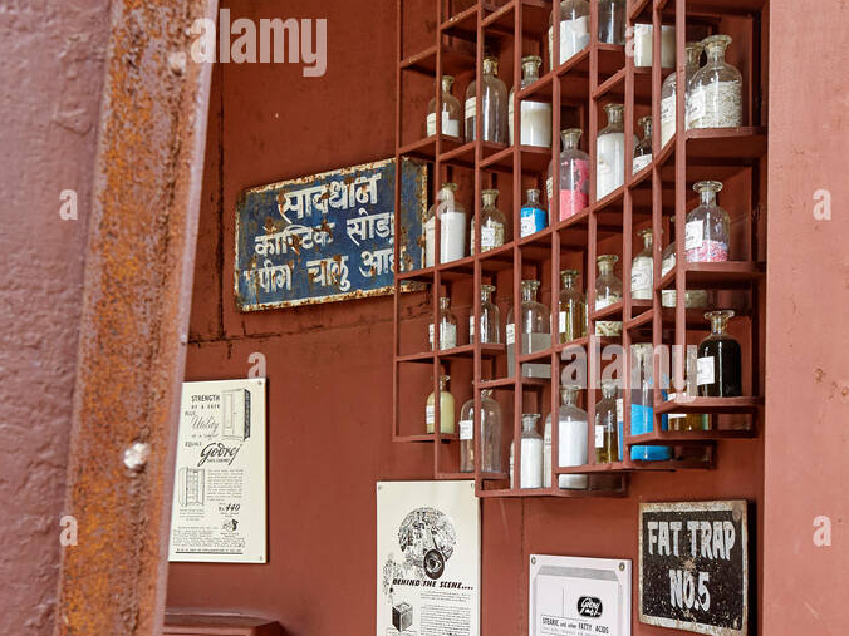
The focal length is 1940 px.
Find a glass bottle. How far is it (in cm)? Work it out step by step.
Location: (611, 395)
Edge pixels: (608, 463), (611, 320)
Size in the image = √((611 − 608)² + (463 − 320)²) = 143 px
Physical size ≈ 22.9 cm
Distance = focal length × physical size / size in the image = 1940 × 22.9 / 143 = 310.7 cm
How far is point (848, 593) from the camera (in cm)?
233.6
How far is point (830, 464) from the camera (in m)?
2.37
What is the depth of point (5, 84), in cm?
158.2
